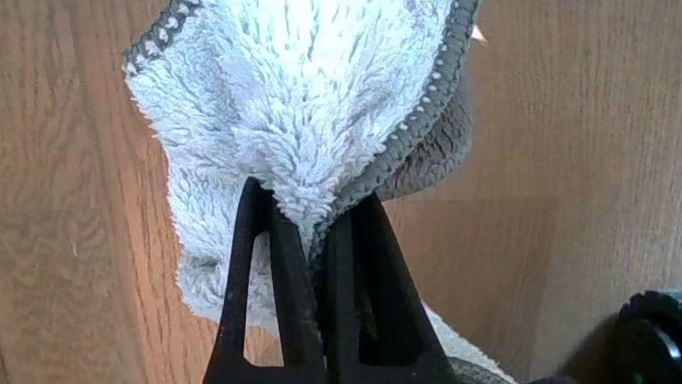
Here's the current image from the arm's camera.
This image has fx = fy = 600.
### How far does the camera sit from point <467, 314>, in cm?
57.0

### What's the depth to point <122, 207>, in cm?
48.2

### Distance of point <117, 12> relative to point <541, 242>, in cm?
39.5

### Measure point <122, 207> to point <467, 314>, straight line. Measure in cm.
32.2

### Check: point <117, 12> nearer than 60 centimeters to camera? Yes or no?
yes

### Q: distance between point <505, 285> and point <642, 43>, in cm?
22.1

